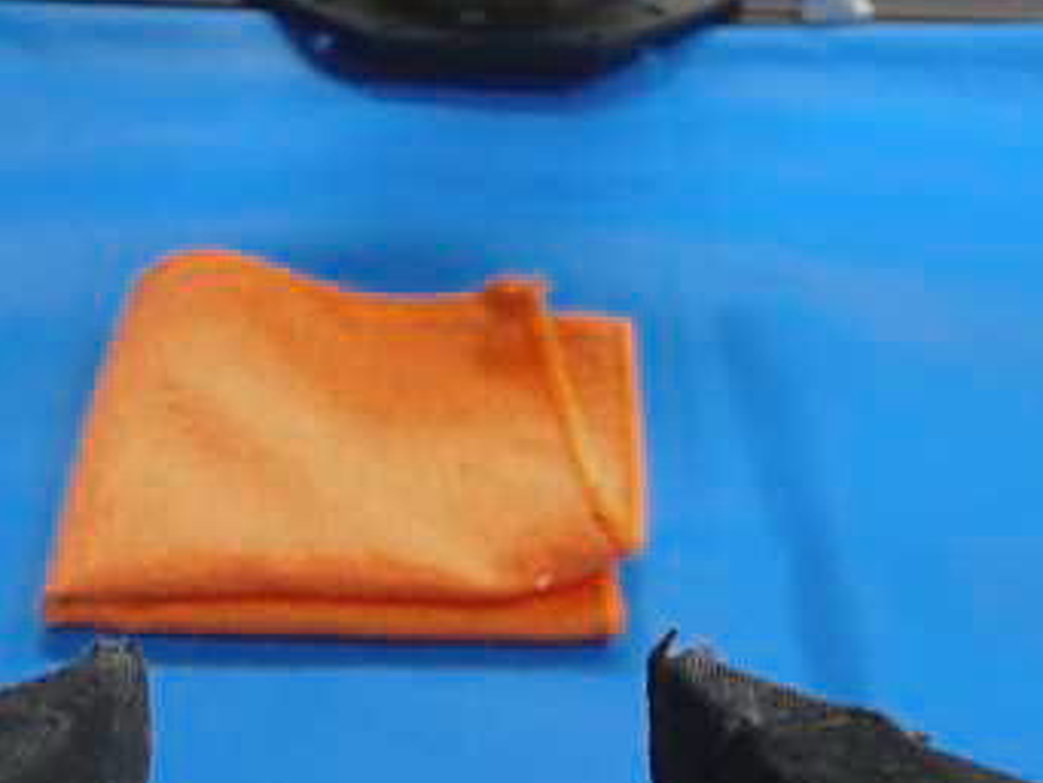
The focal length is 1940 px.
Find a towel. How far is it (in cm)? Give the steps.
Location: (355, 452)
Opposite edges: (84, 438), (645, 463)
Size in pixels = √((645 − 84)² + (463 − 438)²) = 562 px
Real size ≈ 15.0 cm
Depth = focal length × real size ÷ size in pixels = 1940 × 15.0 ÷ 562 = 51.8 cm
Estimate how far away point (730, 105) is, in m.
0.746
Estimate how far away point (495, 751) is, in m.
0.454
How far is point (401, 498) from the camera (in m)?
0.503
